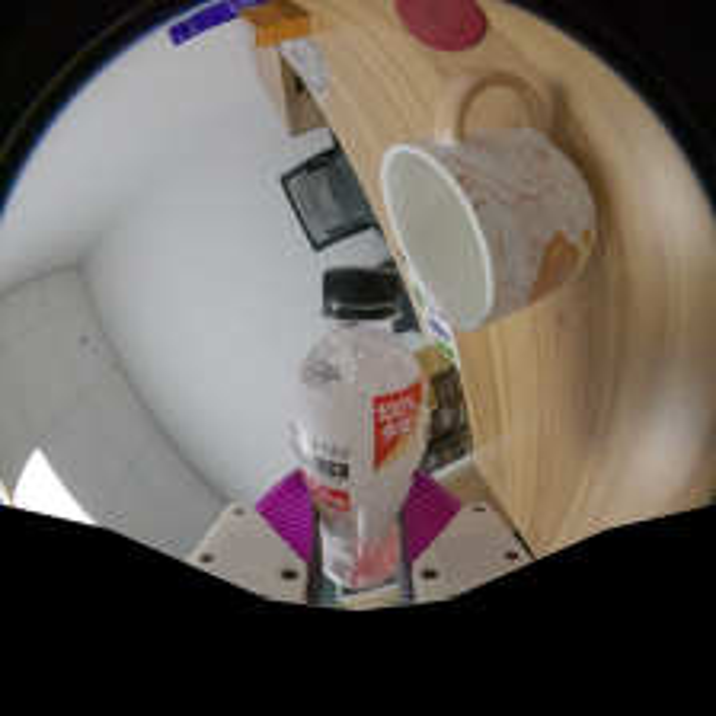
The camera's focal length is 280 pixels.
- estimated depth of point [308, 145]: 1.24m.
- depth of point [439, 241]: 0.15m.
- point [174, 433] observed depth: 1.82m.
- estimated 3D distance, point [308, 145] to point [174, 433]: 2.25m.
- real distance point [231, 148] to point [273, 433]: 1.94m.
